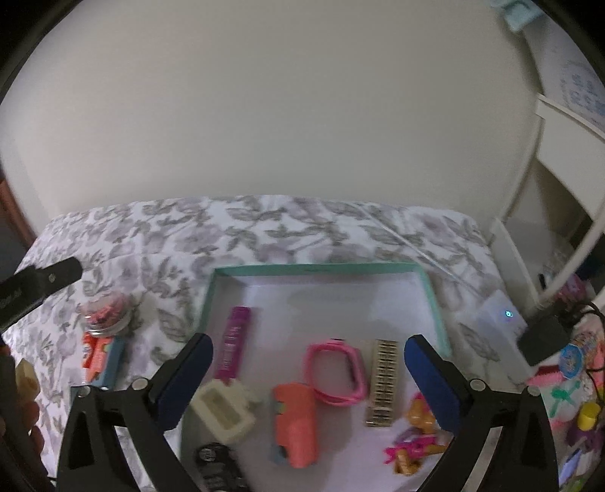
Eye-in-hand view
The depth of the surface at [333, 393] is 7.0 inches.
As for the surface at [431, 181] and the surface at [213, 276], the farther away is the surface at [431, 181].
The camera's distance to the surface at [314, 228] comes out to 12.4 inches.
